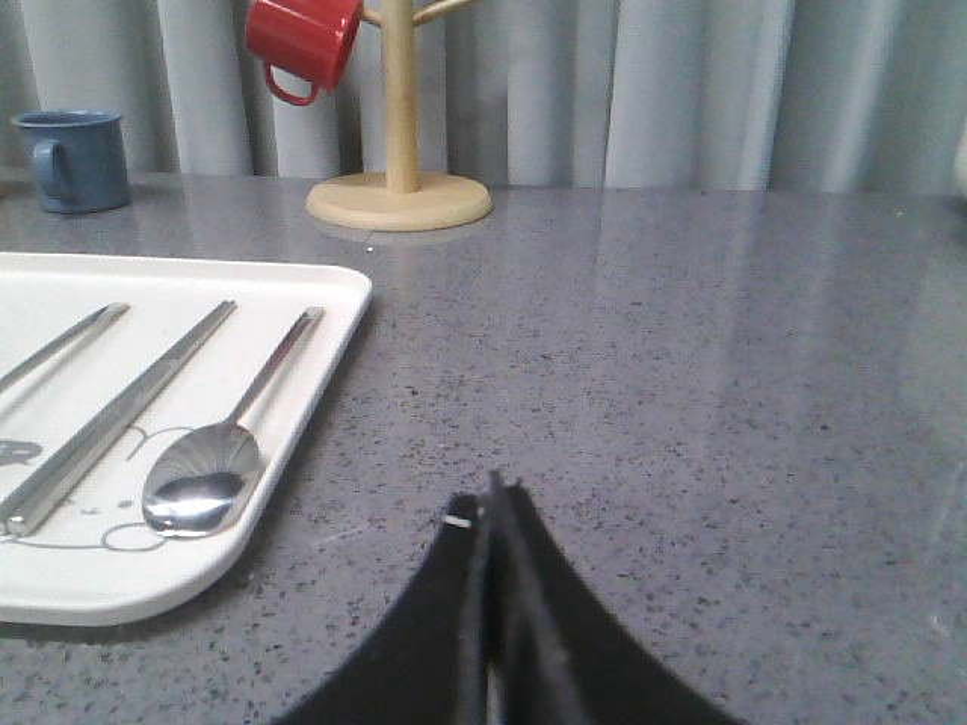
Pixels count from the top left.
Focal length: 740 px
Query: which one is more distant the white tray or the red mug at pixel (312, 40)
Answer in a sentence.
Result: Looking at the white tray and the red mug at pixel (312, 40), the one further back is the red mug.
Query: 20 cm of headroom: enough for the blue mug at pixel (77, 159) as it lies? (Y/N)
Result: Y
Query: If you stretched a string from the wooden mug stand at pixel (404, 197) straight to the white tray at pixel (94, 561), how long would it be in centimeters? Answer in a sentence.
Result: The real-world distance between the wooden mug stand at pixel (404, 197) and the white tray at pixel (94, 561) is approximately 41.3 cm.
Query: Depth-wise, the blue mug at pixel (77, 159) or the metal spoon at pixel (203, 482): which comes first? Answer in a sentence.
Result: Between the blue mug at pixel (77, 159) and the metal spoon at pixel (203, 482), the lens is nearest to the metal spoon.
